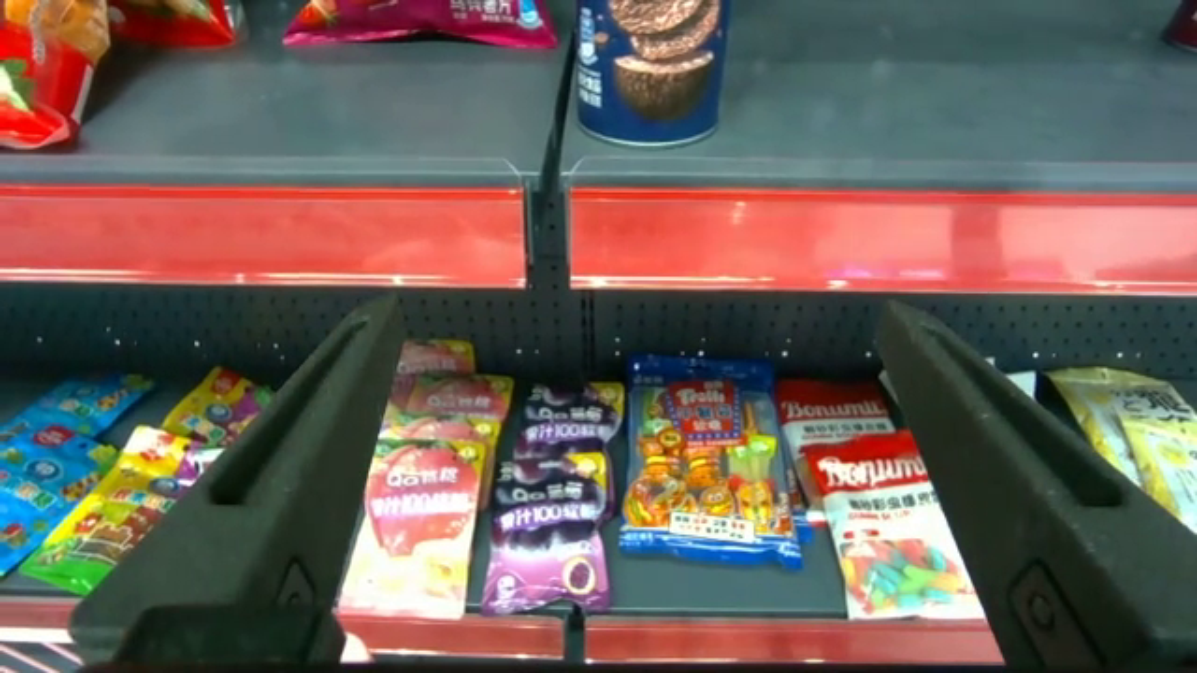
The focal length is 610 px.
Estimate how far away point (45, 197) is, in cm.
24.9
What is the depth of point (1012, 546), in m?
0.088
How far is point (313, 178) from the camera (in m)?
0.244
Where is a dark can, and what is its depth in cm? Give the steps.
Location: (649, 40)
Edges: (576, 72), (721, 72)
Size in pixels = 721 - 576 = 145 px
Actual size: about 6.0 cm
Depth = focal length * actual size / size in pixels = 610 * 6.0 / 145 = 25.2 cm
